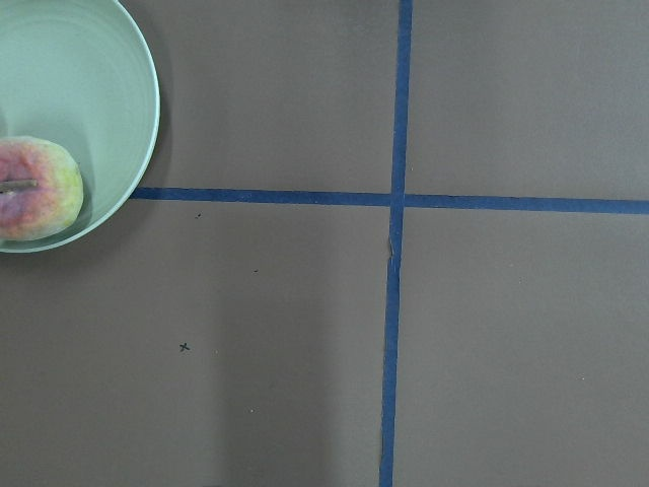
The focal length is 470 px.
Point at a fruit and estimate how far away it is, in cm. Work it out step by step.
Position in the image: (42, 185)
Opposite edges: (41, 139), (41, 237)
Size in pixels = 237 - 139 = 98 px
Actual size ≈ 7.1 cm
Depth = focal length · actual size / size in pixels = 470 · 7.1 / 98 = 34.1 cm
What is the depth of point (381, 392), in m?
0.366
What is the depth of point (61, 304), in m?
0.390
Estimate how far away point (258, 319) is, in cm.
37.5
